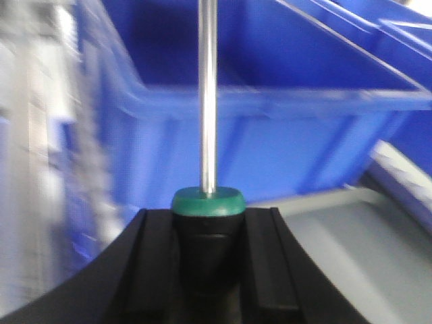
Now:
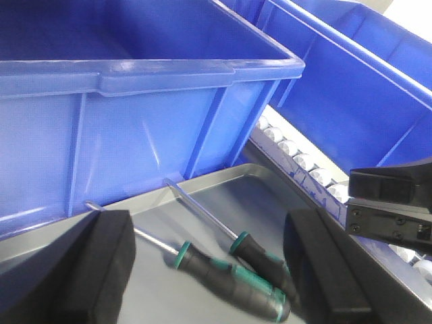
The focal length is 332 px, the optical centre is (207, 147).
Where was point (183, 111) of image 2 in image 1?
[317, 133]
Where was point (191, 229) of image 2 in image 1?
[310, 240]
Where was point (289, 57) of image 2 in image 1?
[417, 89]
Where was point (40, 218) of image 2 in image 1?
hidden
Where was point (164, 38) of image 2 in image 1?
[283, 68]
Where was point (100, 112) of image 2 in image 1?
[258, 129]
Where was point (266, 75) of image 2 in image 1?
[398, 106]
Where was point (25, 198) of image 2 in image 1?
hidden
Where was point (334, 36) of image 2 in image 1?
out of view
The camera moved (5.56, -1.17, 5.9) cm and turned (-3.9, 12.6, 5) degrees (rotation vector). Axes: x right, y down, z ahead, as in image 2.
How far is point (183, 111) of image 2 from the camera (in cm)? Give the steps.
Same point in image 1: (317, 133)
Lens distortion: small
Without the rotation = (317, 133) rotated by (3.9, -12.6, -5) degrees = (238, 105)
Parallax in x = 238 - 183 = 55 px
Pixels from centre = 238 - 207 = 31 px
Depth = (focal length * move right - pixels from centre * move ahead) / parallax = (332 * 5.56 - 31 * 5.9) / 55 = (1845.92 - 182.9) / 55 = 1663.02 / 55 = 30.2 cm
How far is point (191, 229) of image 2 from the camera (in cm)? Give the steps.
Same point in image 1: (310, 240)
Lens distortion: small
Without the rotation = (310, 240) rotated by (3.9, -12.6, -5) degrees = (239, 207)
Parallax in x = 239 - 191 = 48 px
Pixels from centre = 239 - 207 = 32 px
Depth = (focal length * move right - pixels from centre * move ahead) / parallax = (332 * 5.56 - 32 * 5.9) / 48 = (1845.92 - 188.8) / 48 = 1657.12 / 48 = 34.5 cm
